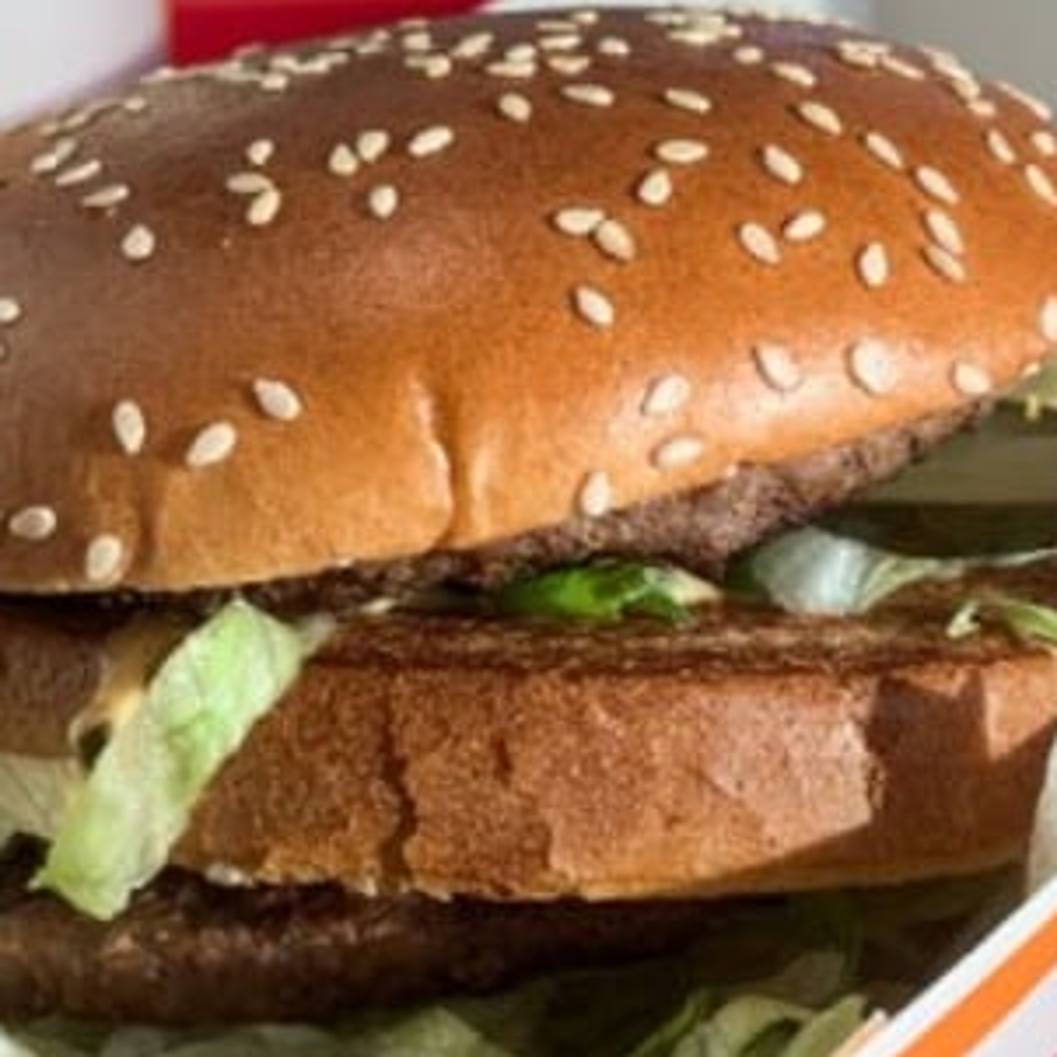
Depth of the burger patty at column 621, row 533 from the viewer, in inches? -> Approximately 10.9in.
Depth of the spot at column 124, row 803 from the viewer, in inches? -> Approximately 10.6in.
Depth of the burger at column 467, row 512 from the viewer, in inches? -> Approximately 10.5in.
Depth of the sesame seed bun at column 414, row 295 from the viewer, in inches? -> Approximately 10.6in.
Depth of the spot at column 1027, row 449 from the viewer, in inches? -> Approximately 11.6in.
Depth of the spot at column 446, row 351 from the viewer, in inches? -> Approximately 10.5in.
